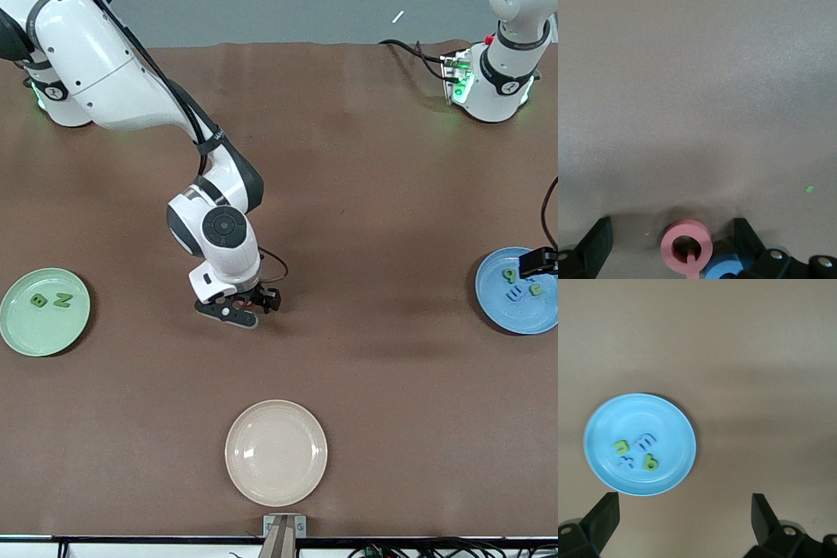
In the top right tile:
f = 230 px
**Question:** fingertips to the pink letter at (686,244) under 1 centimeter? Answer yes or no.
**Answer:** No

